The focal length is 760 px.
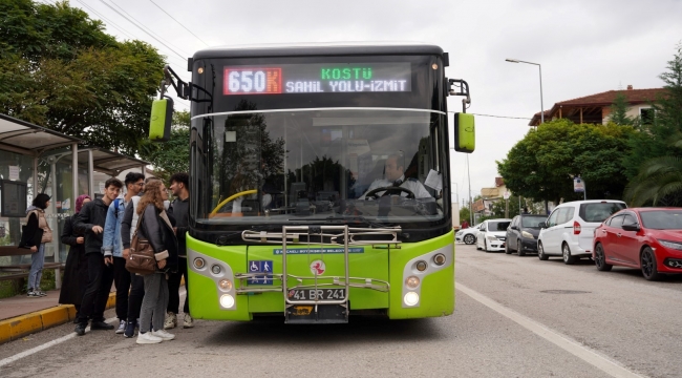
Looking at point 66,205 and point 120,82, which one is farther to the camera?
point 120,82

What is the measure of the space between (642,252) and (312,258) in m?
9.75

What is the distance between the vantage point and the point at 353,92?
7727 millimetres

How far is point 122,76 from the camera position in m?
22.9

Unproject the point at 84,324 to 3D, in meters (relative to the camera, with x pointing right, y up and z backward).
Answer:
(-2.96, -1.57, -8.80)

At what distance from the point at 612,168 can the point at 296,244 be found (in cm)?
3297

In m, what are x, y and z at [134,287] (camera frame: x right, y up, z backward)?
(-2.24, -1.06, -8.27)

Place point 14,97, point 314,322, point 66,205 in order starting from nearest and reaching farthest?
point 314,322
point 66,205
point 14,97

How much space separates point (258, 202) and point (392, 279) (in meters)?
1.52

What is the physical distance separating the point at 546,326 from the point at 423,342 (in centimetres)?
182

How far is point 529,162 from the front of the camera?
40.8 m

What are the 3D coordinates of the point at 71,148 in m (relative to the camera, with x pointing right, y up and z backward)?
(-4.92, 0.74, -13.93)

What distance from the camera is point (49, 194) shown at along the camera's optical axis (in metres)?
14.4

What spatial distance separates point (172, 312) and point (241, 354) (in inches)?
89.7

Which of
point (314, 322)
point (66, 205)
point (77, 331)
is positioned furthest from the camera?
point (66, 205)

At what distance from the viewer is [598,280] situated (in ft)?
49.1

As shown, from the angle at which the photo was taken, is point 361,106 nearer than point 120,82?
Yes

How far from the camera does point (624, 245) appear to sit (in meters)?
15.6

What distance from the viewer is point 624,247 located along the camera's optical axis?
1563 centimetres

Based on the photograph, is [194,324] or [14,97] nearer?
[194,324]

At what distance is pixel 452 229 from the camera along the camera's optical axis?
304 inches

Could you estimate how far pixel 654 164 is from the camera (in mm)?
24516

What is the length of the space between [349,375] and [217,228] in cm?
222
